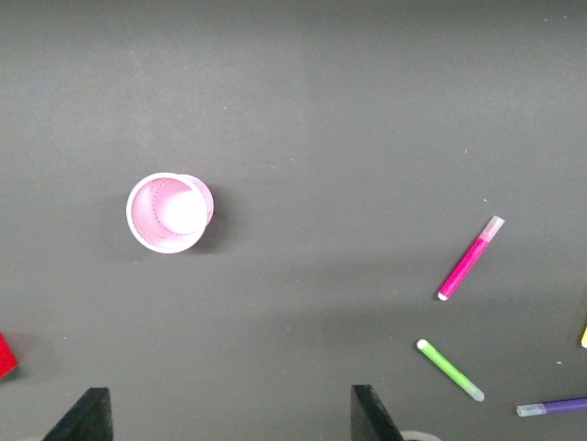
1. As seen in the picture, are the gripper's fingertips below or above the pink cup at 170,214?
The gripper's fingertips appear below the pink cup at 170,214 in the picture.
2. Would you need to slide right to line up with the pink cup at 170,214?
no
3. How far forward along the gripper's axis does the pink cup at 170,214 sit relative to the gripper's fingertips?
About 0.390 metres along the axis.
